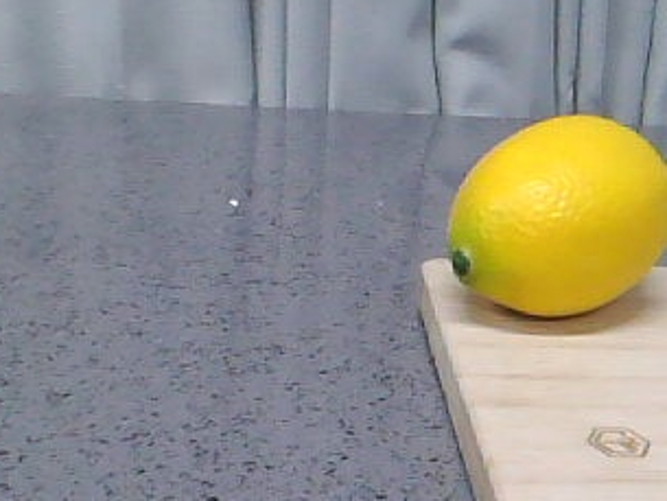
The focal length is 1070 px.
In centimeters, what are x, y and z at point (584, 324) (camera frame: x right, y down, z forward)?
(8.8, 2.6, 37.2)

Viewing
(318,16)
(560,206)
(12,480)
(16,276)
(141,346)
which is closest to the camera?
(12,480)

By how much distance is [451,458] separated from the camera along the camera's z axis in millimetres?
321

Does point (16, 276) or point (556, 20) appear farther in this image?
point (556, 20)

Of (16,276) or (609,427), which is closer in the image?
(609,427)

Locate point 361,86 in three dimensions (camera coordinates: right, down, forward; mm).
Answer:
(19, -110, 729)

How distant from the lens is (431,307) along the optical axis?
384 mm

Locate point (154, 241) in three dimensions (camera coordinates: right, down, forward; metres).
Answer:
(-0.078, -0.004, 0.483)

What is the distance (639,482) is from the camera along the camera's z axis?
0.279 meters

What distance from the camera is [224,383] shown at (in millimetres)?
360

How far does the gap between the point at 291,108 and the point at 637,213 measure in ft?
1.349

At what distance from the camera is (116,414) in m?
0.338

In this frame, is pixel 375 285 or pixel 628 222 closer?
pixel 628 222

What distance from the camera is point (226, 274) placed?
452mm

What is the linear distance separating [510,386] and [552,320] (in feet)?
0.181

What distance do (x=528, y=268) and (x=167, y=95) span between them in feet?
1.409

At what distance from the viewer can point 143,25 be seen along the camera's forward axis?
27.90 inches

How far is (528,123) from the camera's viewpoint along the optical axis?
732 millimetres

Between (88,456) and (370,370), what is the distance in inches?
4.06

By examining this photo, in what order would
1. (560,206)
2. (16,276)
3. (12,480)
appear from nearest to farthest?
(12,480) < (560,206) < (16,276)

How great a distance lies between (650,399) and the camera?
322 millimetres

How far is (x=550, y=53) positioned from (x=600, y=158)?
1.292 ft

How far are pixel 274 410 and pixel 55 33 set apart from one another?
0.443m
